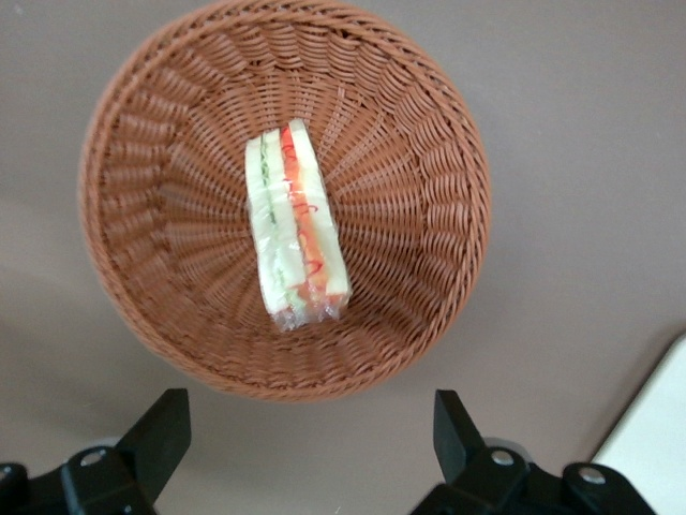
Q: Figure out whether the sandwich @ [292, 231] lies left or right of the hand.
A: left
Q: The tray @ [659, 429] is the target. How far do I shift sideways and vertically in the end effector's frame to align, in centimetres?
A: right by 30.8 centimetres, down by 14.0 centimetres
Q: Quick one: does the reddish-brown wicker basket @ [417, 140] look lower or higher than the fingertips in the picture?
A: higher
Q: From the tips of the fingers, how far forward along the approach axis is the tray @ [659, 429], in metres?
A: 0.203 metres
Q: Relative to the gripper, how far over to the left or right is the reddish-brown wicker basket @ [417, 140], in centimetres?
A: right by 6.7 centimetres
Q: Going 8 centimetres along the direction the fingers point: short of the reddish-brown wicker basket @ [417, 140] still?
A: yes
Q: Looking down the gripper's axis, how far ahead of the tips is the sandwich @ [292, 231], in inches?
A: 4.3 inches
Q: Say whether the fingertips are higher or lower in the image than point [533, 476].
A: higher
